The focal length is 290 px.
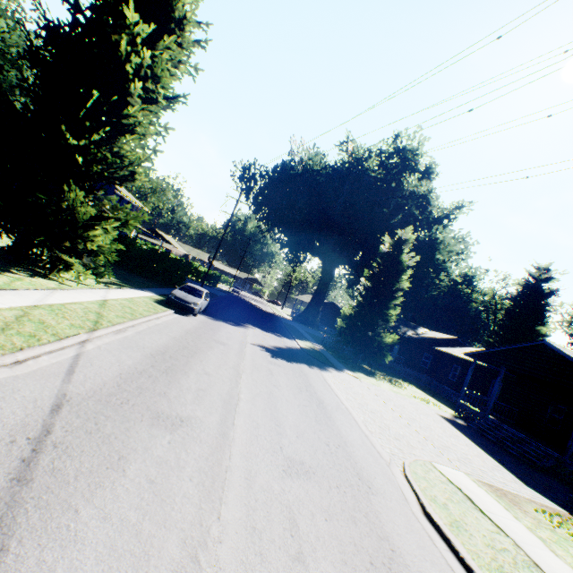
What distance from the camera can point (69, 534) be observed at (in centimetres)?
291

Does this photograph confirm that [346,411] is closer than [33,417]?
No

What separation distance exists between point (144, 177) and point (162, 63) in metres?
5.98

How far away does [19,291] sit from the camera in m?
9.02

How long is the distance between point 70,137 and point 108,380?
1149cm

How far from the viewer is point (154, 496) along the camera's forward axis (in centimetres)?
376

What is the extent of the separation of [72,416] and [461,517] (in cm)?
809

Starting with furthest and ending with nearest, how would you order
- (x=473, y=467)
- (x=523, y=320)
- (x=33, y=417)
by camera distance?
1. (x=523, y=320)
2. (x=473, y=467)
3. (x=33, y=417)

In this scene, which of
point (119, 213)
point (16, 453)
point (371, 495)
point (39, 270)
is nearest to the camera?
point (16, 453)

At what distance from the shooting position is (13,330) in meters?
6.38

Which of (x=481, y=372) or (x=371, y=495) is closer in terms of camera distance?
(x=371, y=495)

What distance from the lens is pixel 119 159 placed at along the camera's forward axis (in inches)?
526

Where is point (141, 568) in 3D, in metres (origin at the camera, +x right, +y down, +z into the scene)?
(-1.46, 2.82, 2.87)

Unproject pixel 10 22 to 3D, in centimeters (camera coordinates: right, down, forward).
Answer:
(-1723, -1645, 1788)

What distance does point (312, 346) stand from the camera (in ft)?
82.9

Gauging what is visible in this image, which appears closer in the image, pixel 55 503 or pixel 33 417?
pixel 55 503

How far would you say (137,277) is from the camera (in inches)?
946

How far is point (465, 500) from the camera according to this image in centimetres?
721

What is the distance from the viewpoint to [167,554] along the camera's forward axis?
3.10 metres

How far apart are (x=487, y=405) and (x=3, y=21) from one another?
3958 cm

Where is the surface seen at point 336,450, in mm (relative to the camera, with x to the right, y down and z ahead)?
(1255, 4148, 7234)

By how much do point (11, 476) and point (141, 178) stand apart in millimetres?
14580

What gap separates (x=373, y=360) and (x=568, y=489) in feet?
44.6
